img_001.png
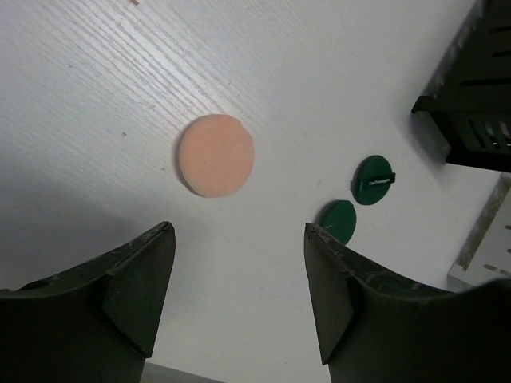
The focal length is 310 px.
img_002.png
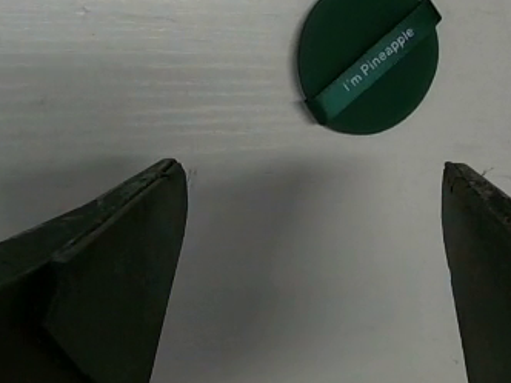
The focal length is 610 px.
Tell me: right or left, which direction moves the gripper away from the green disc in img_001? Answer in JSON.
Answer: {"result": "left"}
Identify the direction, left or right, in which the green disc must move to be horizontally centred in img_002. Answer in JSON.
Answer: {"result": "left"}
